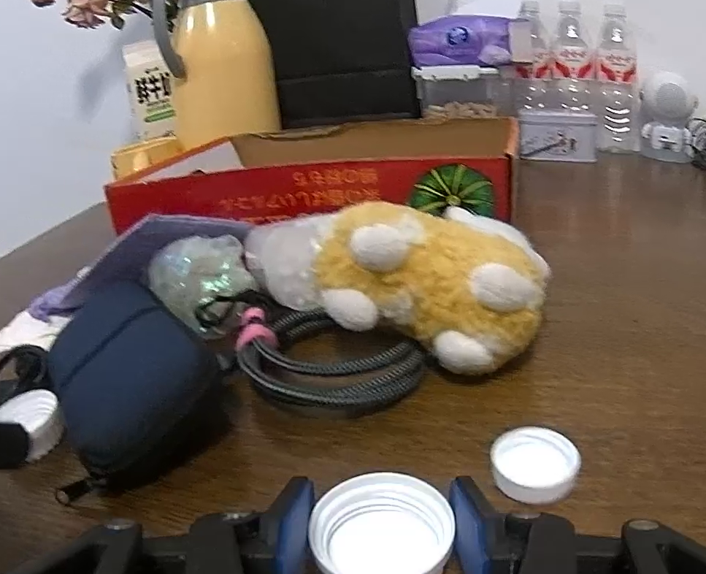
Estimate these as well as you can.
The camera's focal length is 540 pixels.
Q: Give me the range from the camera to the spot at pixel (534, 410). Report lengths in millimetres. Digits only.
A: 211
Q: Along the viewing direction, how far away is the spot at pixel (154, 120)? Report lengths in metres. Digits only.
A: 0.772
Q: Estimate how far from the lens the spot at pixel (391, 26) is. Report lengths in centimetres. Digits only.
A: 68.0
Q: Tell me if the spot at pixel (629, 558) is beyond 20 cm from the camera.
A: No.
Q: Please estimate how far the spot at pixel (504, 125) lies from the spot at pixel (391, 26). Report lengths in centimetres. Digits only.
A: 26.1
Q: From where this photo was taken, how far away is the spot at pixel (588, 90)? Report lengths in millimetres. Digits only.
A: 691
